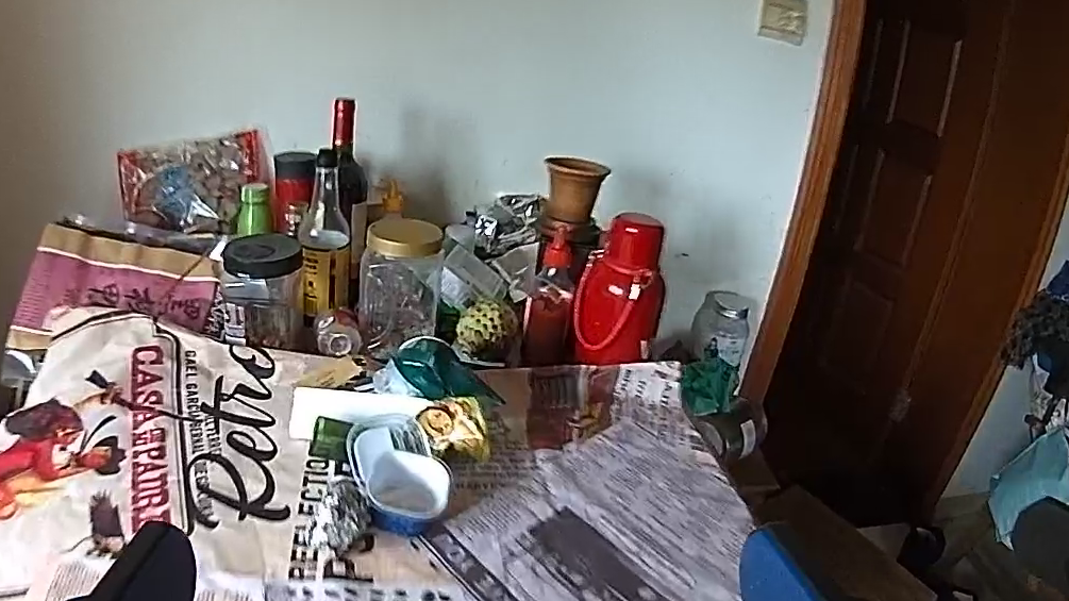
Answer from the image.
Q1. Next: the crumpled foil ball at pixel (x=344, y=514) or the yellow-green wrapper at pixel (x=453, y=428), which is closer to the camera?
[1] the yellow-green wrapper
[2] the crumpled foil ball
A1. 2

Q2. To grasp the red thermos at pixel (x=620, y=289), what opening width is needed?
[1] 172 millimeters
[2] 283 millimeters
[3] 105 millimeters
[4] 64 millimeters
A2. 3

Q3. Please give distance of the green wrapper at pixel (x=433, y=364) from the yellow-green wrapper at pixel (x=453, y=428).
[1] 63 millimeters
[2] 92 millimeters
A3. 1

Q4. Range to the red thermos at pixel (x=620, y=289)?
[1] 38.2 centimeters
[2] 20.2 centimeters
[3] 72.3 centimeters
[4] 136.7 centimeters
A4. 3

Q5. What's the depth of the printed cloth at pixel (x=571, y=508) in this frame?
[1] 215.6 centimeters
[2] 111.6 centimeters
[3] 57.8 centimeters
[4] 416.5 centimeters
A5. 3

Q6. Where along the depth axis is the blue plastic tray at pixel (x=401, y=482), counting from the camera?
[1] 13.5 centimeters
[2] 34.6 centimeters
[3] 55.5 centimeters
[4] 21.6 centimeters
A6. 3

